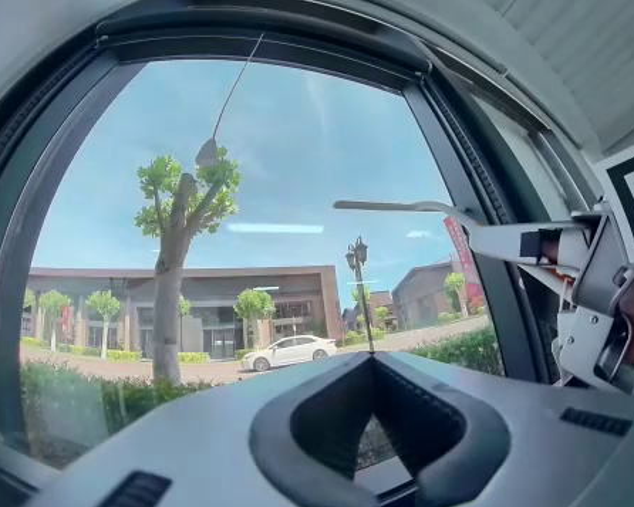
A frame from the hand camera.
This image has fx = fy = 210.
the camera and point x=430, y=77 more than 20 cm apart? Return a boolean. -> True
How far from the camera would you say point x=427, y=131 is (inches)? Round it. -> 16 in
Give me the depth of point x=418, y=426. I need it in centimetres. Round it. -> 6 cm
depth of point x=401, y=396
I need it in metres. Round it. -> 0.08 m
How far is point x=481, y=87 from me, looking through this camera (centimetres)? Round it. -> 89 cm
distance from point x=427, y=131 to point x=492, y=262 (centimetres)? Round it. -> 33 cm
